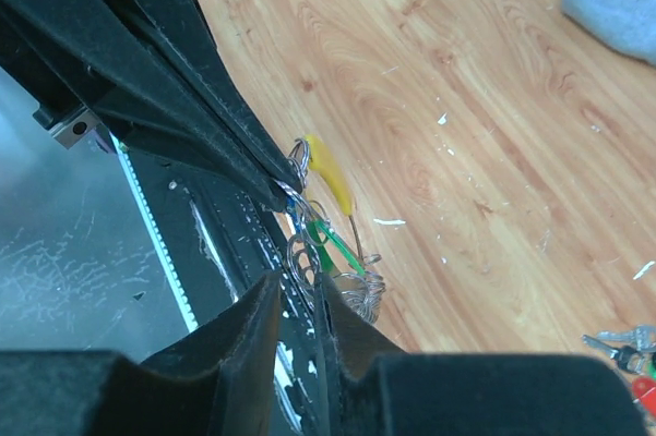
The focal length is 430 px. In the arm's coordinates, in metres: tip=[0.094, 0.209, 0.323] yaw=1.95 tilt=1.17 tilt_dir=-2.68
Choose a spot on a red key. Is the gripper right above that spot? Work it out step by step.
Red key: at (648, 392)
Going straight down, the gripper lands at: (365, 331)
Error right in the image ≈ 0.252 m
Error up in the image ≈ -0.057 m
Image right, in the arm's axes = (cos(yaw), sin(yaw)) = (cos(1.95), sin(1.95)) = (-0.370, 0.929)
Image up, in the arm's axes = (-sin(yaw), cos(yaw)) = (-0.929, -0.370)
Move = error right × image right + error up × image up = 0.252 × (-0.370, 0.929) + (-0.057) × (-0.929, -0.370) = (-0.040, 0.255) m
Target = tip + move = (0.094, 0.209) + (-0.040, 0.255) = (0.054, 0.464) m
Distance to move = √((-0.040)² + 0.255²) = 0.258 m
Lined up (within 0.02 m)? 0.258 ≥ 0.02, so no
